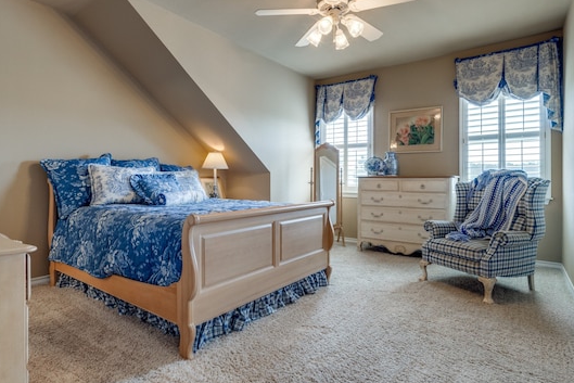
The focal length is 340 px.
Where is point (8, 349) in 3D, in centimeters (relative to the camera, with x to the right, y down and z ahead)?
(-87, 50, 107)

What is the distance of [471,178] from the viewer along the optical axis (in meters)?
4.21

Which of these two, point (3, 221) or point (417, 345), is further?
point (3, 221)

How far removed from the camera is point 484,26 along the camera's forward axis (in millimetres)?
3467

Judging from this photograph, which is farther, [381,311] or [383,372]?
[381,311]

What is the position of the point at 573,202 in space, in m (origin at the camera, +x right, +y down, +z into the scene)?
(2.49, 0.09, 2.94)

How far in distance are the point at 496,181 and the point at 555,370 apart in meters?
1.85

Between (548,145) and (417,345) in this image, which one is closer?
(417,345)

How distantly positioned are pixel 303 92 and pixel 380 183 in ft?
6.19

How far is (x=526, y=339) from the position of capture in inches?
82.9

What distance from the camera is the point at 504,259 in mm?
2715

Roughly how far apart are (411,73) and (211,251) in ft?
12.5

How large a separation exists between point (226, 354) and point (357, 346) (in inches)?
30.3

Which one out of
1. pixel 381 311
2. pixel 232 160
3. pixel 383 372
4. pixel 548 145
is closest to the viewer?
pixel 383 372

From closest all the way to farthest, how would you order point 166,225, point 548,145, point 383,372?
point 383,372 < point 166,225 < point 548,145

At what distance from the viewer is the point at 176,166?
13.2 feet

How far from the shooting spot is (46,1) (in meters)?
3.07

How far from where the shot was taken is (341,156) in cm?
525

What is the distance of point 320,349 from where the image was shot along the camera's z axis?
1991mm

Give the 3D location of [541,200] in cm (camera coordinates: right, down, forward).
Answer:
(217, 7, 288)

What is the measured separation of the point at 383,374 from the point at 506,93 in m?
3.59

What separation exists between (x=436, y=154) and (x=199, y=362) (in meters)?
3.79

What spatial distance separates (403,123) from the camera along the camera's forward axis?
15.2 ft
